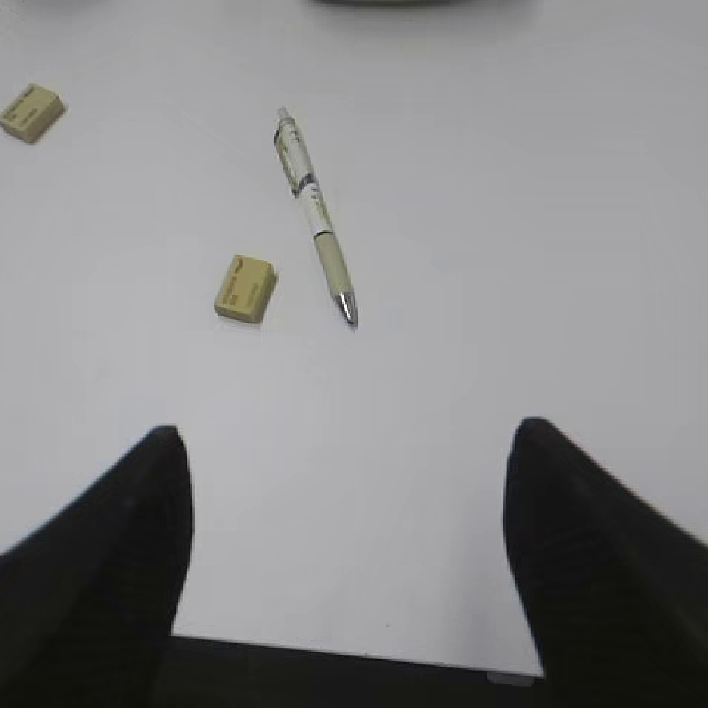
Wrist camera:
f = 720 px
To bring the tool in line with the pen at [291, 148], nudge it left.
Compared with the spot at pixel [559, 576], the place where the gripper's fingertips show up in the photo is higher.
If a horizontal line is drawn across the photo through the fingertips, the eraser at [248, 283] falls above it.
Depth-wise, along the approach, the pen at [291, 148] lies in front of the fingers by 0.318 m.
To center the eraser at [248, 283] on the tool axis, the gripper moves 0.048 m to the left and 0.060 m down.
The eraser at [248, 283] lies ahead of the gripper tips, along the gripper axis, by 0.248 m.
